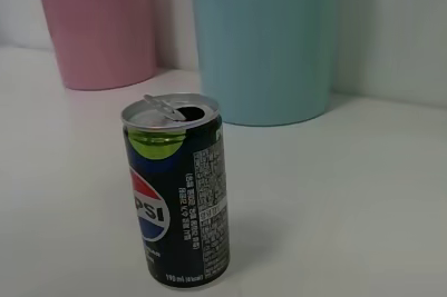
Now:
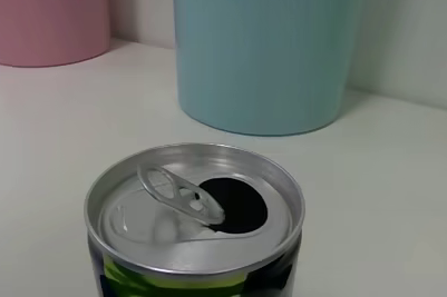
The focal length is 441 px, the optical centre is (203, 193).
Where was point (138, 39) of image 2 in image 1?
[177, 67]
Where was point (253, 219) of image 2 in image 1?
[197, 117]
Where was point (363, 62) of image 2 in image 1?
[348, 71]
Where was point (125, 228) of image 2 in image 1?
[138, 121]
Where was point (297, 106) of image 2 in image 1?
[285, 102]
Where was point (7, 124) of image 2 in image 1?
[78, 126]
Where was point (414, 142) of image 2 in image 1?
[378, 126]
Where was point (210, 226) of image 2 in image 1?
[175, 120]
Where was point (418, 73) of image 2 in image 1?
[390, 77]
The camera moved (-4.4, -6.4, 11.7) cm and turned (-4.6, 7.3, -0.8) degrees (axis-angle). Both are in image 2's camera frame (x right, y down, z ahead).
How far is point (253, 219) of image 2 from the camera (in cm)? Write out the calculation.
In image 1: (197, 117)
Lens distortion: small
With the camera's turn undone = (197, 117) rotated by (4.6, -7.3, 0.8) degrees = (141, 78)
Parallax in y = 78 - 219 = -141 px
Pixels from centre = 78 - 193 = -115 px
Depth = (focal length * move down - pixels from centre * move ahead) / parallax = (441 * (-6.4) - (-115) * 11.7) / (-141) = (-2822.4 - (-1345.5)) / (-141) = -1476.9 / (-141) = 10.5 cm
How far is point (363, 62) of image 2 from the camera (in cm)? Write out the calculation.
In image 1: (348, 71)
Lens distortion: small
With the camera's turn undone = (348, 71) rotated by (4.6, -7.3, 0.8) degrees = (293, 38)
Parallax in x = 293 - 363 = -70 px
Pixels from centre = 293 - 203 = 90 px
Depth = (focal length * move right - pixels from centre * move ahead) / parallax = (441 * (-4.4) - 90 * 11.7) / (-70) = (-1940.4 - 1053) / (-70) = -2993.4 / (-70) = 42.8 cm
